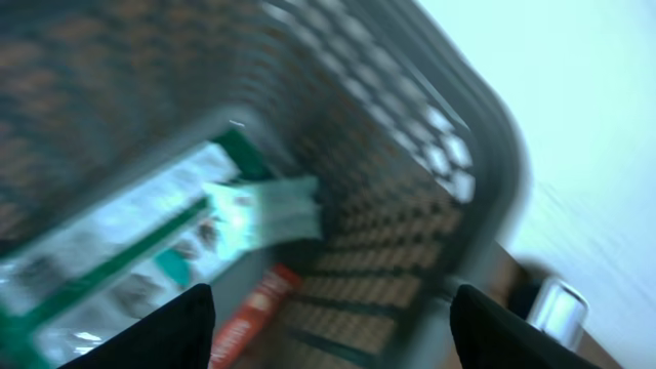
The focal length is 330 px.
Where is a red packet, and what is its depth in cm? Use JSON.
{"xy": [256, 312], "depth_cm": 37.1}
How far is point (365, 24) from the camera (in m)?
0.271
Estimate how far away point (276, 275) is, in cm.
39.5
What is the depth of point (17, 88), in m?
0.187
